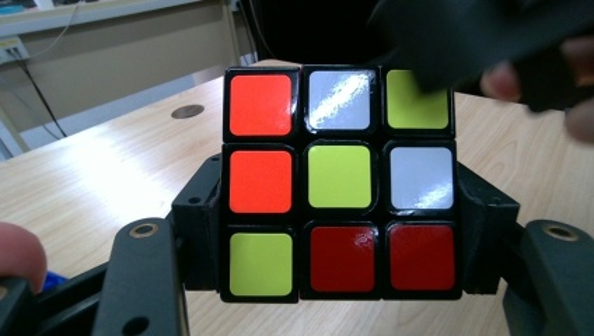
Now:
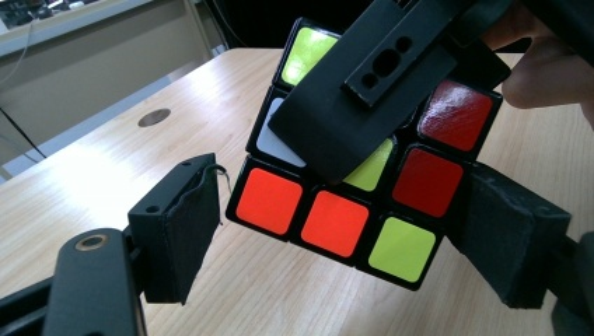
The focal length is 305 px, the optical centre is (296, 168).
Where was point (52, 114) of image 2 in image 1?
[78, 92]
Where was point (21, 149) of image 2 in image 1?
[41, 120]
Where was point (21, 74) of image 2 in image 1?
[58, 50]
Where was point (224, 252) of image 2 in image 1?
hidden
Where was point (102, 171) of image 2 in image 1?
[133, 154]
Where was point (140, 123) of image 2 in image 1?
[173, 115]
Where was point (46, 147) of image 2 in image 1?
[65, 123]
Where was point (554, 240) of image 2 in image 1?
on the gripper
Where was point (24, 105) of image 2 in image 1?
[53, 79]
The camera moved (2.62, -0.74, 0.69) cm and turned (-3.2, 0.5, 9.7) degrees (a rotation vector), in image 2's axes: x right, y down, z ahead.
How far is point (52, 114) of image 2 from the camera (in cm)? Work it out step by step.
Same point in image 1: (78, 92)
Lens distortion: small
Corrected for the turn = (78, 92) rotated by (3.2, -0.5, -9.7) degrees = (60, 112)
Parallax in x = 60 - 52 = 8 px, too small to triangulate
Depth by eye ≈ 129.2 cm
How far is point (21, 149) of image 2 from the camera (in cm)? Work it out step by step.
Same point in image 1: (41, 120)
Lens distortion: small
Corrected for the turn = (41, 120) rotated by (3.2, -0.5, -9.7) degrees = (29, 147)
Parallax in x = 29 - 21 = 8 px, too small to triangulate
Depth by eye ≈ 124.5 cm
